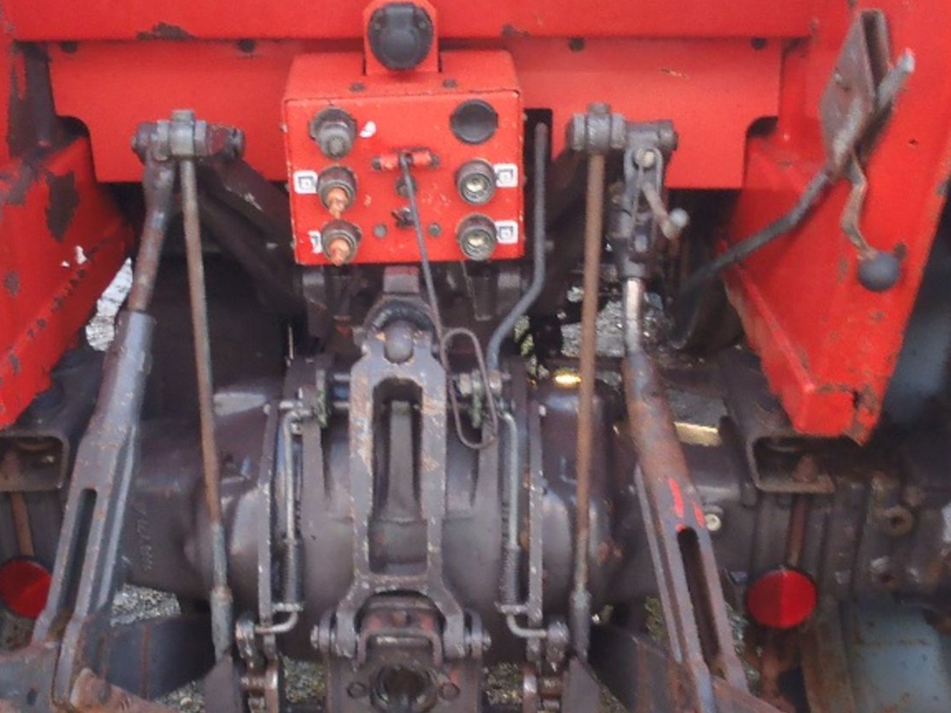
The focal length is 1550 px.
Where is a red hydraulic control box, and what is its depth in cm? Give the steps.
Position in the image: (391, 129)
Opposite edges: (289, 154), (521, 163)
Size in the image = sqrt((521 - 289)^2 + (163 - 154)^2) = 232 px
Physical size: about 21.6 cm
Distance from the camera = focal length * physical size / size in the image = 1550 * 21.6 / 232 = 144.3 cm
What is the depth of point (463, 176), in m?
1.433
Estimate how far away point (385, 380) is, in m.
1.436
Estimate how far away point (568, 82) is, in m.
1.550
